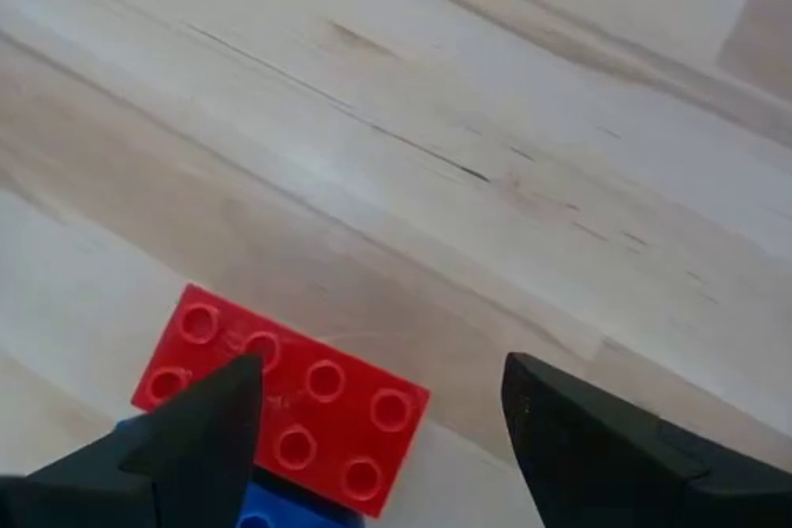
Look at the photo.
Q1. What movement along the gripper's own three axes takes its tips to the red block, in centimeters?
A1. Left 1.0 cm, down 1.1 cm and forward 0.2 cm

